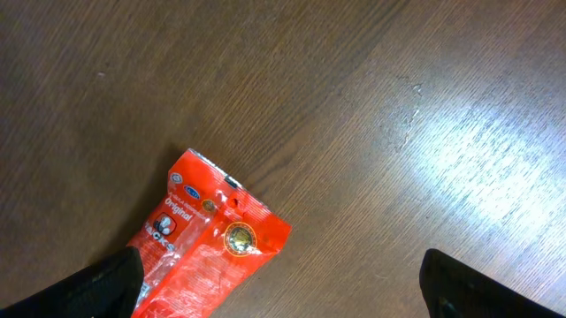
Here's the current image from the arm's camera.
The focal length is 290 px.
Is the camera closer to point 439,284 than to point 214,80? yes
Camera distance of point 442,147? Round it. 0.25 meters
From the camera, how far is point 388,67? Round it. 0.24 meters
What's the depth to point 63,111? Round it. 0.24 meters
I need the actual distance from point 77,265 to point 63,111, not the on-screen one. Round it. 0.14 meters
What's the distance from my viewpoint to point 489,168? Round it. 0.26 meters
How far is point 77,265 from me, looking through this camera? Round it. 0.26 meters
